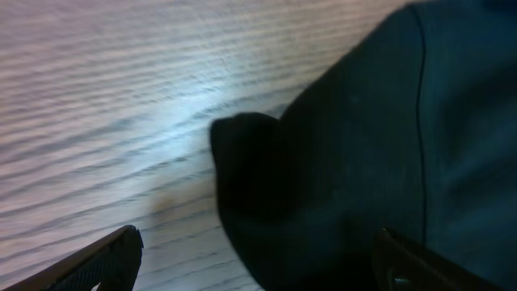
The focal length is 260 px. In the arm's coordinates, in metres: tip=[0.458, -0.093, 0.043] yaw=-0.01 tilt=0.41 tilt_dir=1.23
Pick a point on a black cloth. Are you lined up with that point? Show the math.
Black cloth: pixel (384, 153)
Spot straight below the gripper: (244, 207)
Error right in the picture: about 0.074 m
Error up in the picture: about 0.029 m
Picture right, in the arm's axes = (cos(yaw), sin(yaw)) = (cos(-0.01), sin(-0.01)) = (1.000, -0.010)
Picture up, in the arm's axes = (-sin(yaw), cos(yaw)) = (0.010, 1.000)
Move = error right * picture right + error up * picture up = 0.074 * (1.000, -0.010) + 0.029 * (0.010, 1.000) = (0.074, 0.028) m
Goal = tip + move = (0.458, -0.093) + (0.074, 0.028) = (0.532, -0.065) m
Length of the move = sqrt(0.074^2 + 0.028^2) = 0.079 m
Lined up (within 0.02 m)? 0.079 >= 0.02, so no
